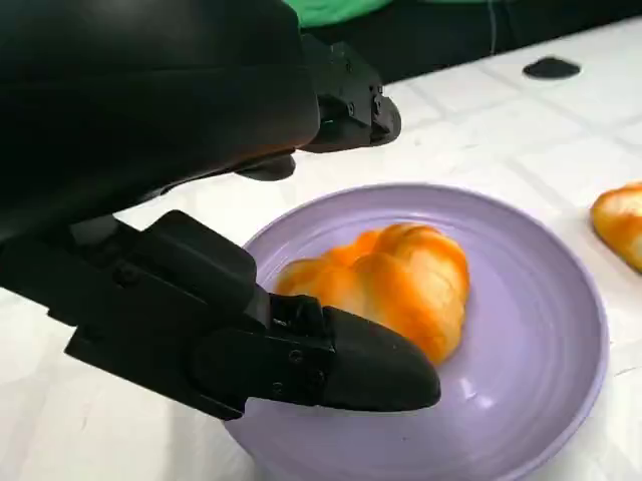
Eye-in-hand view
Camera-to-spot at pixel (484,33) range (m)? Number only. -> 0.470
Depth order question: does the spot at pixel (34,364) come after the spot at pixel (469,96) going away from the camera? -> Nope.
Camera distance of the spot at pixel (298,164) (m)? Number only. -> 0.377
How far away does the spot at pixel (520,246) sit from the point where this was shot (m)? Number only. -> 0.228
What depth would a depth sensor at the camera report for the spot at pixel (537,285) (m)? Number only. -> 0.213
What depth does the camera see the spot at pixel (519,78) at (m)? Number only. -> 0.429
